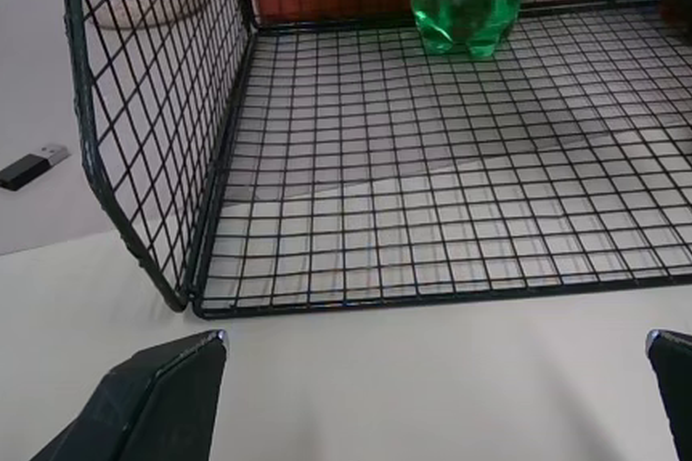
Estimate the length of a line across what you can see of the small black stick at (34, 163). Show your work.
Physical span ≈ 3.6 cm
Endpoints: (0, 185), (64, 146)
Apparent span = √((64 - 0)² + (185 - 146)²) = 75 px
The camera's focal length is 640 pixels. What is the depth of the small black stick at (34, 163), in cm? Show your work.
Distance from the camera = focal length × physical span / apparent span = 640 × 3.6 / 75 = 30.7 cm
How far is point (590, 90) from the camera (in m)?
0.330
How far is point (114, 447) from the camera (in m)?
0.065
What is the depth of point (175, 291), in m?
0.230
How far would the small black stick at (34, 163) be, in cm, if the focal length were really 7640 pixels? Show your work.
Distance from the camera = focal length × physical span / apparent span = 7640 × 3.6 / 75 = 366.7 cm
